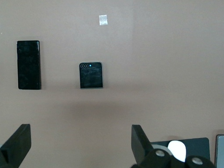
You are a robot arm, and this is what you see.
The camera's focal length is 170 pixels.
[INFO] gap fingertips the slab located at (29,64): 0.435 meters
